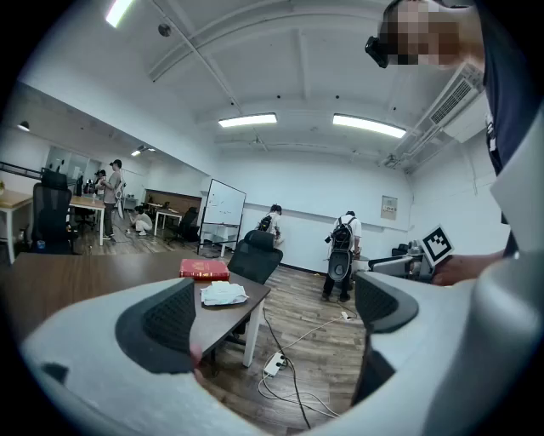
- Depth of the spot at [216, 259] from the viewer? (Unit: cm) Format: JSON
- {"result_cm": 281.9}
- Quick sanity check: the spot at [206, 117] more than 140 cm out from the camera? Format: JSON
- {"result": true}
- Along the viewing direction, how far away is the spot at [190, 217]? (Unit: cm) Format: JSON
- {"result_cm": 349.8}
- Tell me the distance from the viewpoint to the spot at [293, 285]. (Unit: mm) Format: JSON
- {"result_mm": 2290}
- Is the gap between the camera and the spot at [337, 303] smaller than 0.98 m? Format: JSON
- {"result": false}
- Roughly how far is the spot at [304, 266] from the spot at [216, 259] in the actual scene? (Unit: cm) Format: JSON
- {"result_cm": 218.5}
